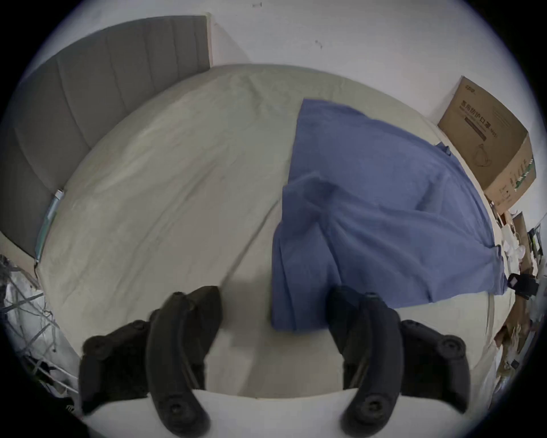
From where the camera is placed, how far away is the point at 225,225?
13.0 centimetres

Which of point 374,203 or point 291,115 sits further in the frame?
point 291,115

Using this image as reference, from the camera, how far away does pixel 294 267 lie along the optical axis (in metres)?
0.115

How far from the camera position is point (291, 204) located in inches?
5.83

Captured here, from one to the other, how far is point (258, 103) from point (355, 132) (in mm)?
185

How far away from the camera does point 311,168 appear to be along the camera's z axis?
0.171m

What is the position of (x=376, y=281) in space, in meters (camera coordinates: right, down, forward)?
(0.098, 0.058, 0.127)

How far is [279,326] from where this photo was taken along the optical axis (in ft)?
0.316

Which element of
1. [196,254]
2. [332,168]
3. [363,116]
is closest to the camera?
[196,254]

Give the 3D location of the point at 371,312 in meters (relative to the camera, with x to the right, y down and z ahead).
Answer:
(0.048, 0.045, 0.061)

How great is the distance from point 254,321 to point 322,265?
65 mm

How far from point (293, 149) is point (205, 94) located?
0.306 meters

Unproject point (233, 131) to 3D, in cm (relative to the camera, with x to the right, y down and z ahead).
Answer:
(-5.6, -12.3, 20.0)

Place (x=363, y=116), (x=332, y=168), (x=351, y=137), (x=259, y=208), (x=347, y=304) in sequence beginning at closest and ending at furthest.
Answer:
(x=347, y=304) < (x=259, y=208) < (x=332, y=168) < (x=351, y=137) < (x=363, y=116)

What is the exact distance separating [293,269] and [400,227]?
0.130 metres

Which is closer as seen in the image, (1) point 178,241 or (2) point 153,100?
(1) point 178,241

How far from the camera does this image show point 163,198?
0.140 meters

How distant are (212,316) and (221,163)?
14.8 centimetres

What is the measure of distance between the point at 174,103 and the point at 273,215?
0.384 meters

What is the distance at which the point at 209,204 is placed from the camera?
13.9 cm

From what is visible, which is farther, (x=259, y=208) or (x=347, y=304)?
(x=259, y=208)

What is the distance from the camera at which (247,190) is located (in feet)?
0.491

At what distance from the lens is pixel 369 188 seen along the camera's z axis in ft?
0.539
